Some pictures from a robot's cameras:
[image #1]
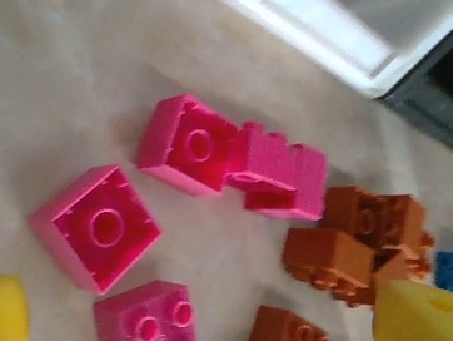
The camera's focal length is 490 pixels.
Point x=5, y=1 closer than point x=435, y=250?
yes
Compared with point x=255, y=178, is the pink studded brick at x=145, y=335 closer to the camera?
yes
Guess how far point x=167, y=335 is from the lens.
18.7 cm
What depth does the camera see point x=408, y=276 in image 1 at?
28.3 cm
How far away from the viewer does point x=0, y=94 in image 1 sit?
16.7 cm
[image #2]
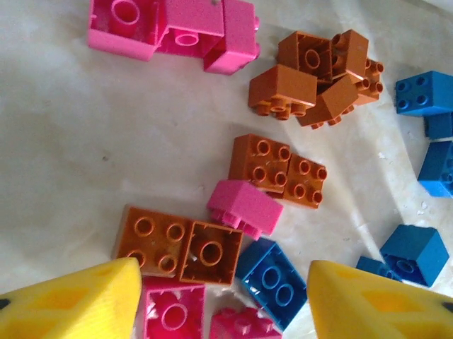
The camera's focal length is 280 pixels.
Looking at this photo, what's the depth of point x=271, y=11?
20.1 cm
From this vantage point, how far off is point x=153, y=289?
13.5 cm
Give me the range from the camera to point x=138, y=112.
15.8 cm
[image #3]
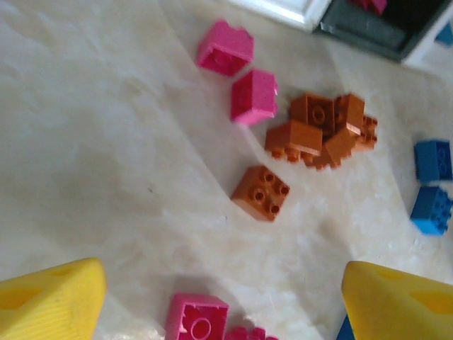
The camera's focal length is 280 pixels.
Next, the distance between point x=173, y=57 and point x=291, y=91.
10.8 cm
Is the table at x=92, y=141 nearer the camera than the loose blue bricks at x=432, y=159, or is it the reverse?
the table
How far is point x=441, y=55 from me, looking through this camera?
29.0 cm
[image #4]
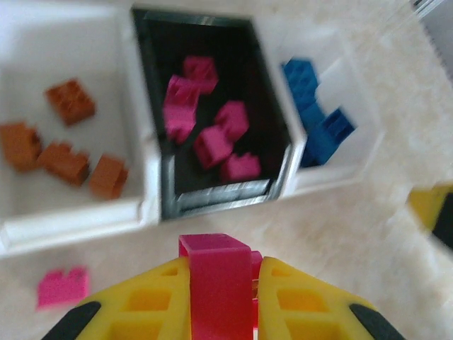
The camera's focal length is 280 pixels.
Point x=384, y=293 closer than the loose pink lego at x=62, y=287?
no
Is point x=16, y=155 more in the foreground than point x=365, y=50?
yes
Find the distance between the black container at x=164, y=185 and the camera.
21.5 cm
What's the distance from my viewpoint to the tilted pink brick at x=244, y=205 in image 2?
15.1 cm
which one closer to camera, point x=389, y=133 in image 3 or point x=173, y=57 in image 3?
point x=173, y=57 in image 3
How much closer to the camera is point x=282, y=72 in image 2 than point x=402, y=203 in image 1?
12.7 cm
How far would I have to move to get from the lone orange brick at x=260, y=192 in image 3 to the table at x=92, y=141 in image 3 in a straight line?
11.6 cm
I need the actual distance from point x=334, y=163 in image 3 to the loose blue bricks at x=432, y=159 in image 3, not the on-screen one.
16.7 cm
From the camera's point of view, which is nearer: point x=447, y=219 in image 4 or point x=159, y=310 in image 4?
point x=159, y=310 in image 4
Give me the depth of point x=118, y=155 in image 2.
15.2 cm
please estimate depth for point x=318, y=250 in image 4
31.4 cm
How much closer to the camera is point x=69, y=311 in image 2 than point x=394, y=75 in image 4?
41.7 cm
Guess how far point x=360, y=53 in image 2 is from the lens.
19.6 cm
